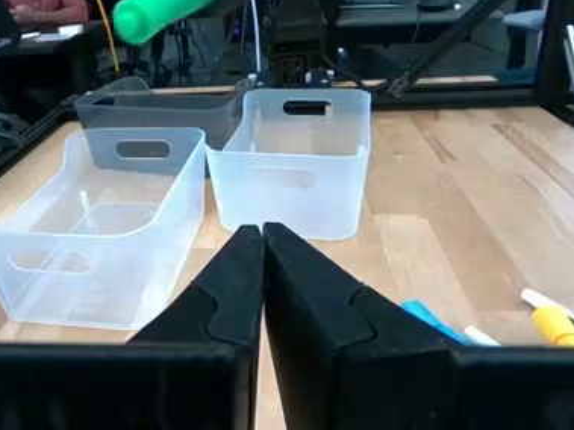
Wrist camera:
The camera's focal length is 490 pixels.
<question>In a left-right mirrored copy of this photo, which side shows the green marker at 147,11, left or right?</question>
<answer>Right</answer>
<question>With image rows numbered from the top starting at zero, is the row number of the green marker at 147,11 larger than that of the yellow marker at 552,323?</question>
<answer>No</answer>
<question>When the yellow marker at 552,323 is pulled away from the green marker at 147,11, which side of the yellow marker at 552,323 goes first, right or left?</question>
<answer>Right</answer>
<question>Would the yellow marker at 552,323 survive a crop that discards everything to the right of the gripper?</question>
<answer>No</answer>
